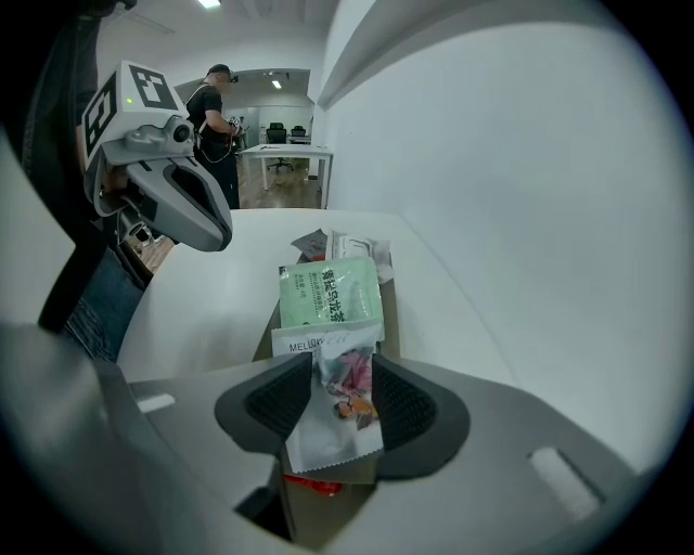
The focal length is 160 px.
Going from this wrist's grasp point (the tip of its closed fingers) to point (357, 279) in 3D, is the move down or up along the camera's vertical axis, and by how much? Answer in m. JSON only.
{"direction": "up", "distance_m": 0.048}

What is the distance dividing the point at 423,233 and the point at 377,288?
1.140 ft

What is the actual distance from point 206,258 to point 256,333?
0.193m

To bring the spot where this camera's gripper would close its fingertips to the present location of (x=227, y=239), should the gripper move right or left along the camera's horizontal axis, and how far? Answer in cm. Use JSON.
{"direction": "left", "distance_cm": 9.3}

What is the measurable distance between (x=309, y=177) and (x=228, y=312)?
355.0 cm

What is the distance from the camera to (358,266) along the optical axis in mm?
164

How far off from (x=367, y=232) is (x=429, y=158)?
272 millimetres

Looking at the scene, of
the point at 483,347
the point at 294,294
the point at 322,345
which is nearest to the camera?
the point at 322,345

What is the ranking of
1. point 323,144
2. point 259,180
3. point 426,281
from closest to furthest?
point 426,281 → point 323,144 → point 259,180

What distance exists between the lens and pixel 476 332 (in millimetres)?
234

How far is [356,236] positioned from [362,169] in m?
0.829

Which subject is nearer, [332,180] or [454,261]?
[454,261]

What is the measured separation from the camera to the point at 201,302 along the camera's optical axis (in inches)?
7.62

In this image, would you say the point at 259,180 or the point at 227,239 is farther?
the point at 259,180

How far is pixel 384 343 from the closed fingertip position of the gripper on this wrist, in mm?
51

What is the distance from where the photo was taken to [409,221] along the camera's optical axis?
473 millimetres

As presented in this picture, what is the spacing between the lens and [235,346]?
0.549 ft

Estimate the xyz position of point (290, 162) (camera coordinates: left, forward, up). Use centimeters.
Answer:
(141.3, 359.5, 287.3)

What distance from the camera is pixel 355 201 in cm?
96.6

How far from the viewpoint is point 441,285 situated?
30.1cm

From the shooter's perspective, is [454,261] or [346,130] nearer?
[454,261]

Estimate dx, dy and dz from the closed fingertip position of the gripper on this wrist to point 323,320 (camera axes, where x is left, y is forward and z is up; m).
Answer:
(0.011, 0.025, 0.015)

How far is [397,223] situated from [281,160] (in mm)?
4414

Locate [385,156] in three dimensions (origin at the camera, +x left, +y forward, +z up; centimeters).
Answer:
(-16.4, 57.3, 47.9)

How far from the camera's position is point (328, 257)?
0.575ft

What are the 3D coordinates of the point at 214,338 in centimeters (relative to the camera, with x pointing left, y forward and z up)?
(16.6, 16.6, -8.2)

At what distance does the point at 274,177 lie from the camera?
3.011 m
